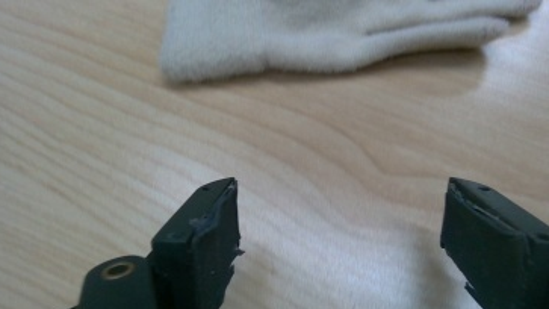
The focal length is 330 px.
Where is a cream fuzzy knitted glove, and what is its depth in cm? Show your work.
Pixel: (229, 37)
Edge pixels: (164, 40), (490, 40)
Apparent size = 490 − 164 = 326 px
Actual size ≈ 16.2 cm
Depth = focal length × actual size / apparent size = 330 × 16.2 / 326 = 16.4 cm
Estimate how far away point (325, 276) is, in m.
0.11
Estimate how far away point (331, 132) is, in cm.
14.4
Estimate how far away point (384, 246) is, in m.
0.12
